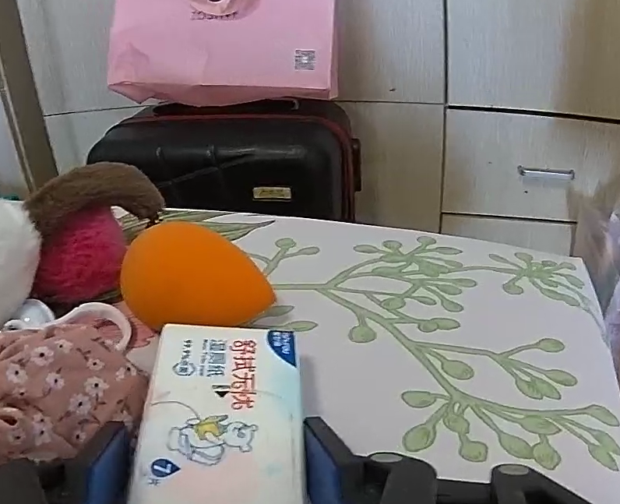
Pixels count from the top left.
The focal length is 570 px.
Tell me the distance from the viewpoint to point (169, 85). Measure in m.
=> 0.750 meters
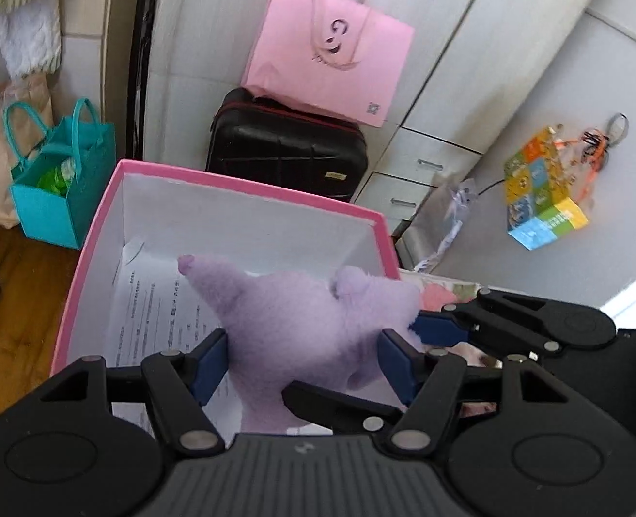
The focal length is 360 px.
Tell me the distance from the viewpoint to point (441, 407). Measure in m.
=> 0.072 meters
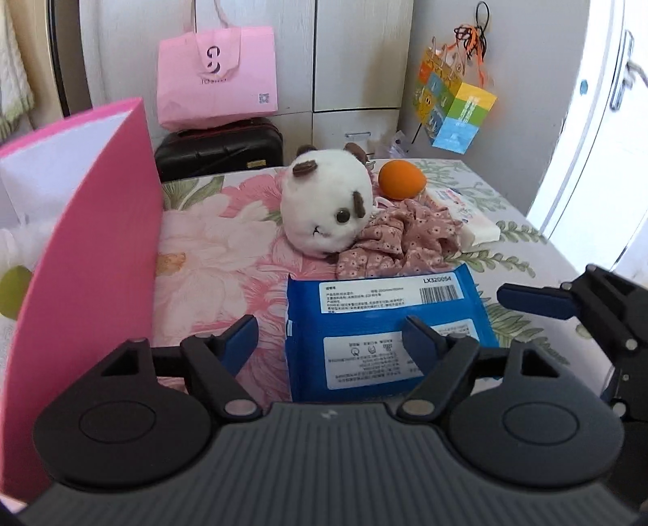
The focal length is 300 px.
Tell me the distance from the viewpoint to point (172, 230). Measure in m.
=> 0.244 meters
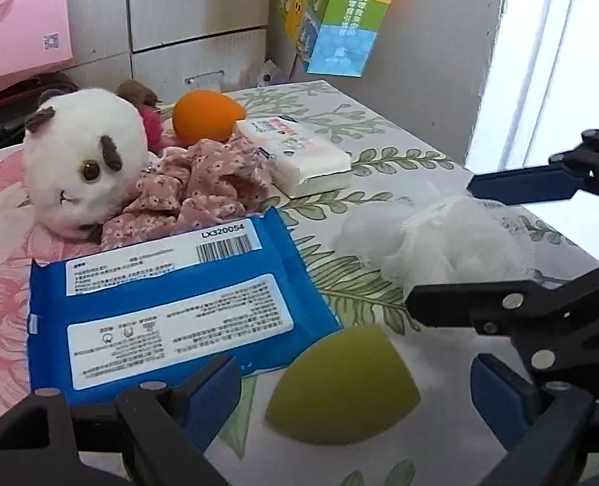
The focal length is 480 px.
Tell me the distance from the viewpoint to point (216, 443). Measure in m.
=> 0.168 meters
